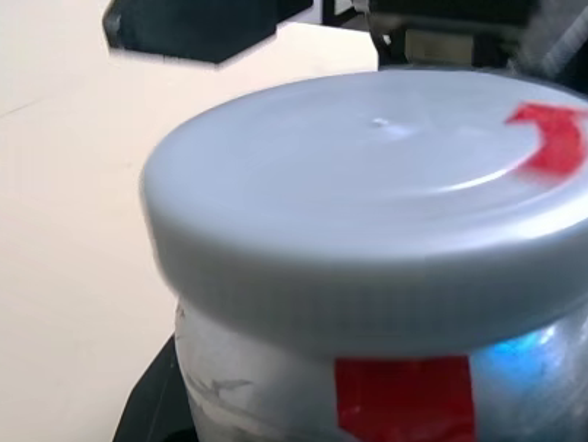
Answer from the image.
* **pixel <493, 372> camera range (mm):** 63
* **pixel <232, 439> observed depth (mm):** 72
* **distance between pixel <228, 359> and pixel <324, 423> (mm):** 14
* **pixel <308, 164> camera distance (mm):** 71
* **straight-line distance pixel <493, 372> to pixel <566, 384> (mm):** 12
